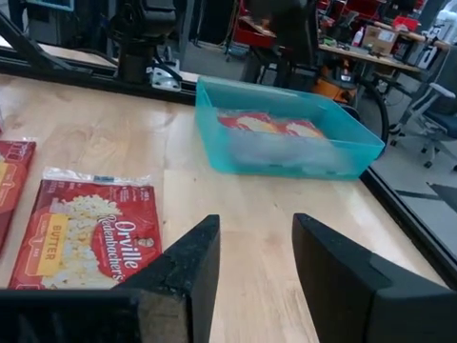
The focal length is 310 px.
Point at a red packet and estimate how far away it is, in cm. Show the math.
Location: (91, 241)
Opposite edges: (28, 227), (160, 246)
Span in pixels = √((160 - 28)² + (246 - 227)²) = 133 px
Actual span ≈ 10.4 cm
Depth = focal length × actual span / span in pixels = 310 × 10.4 / 133 = 24.2 cm
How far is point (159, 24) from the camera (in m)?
0.475
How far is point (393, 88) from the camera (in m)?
3.516
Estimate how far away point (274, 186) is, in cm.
40.2
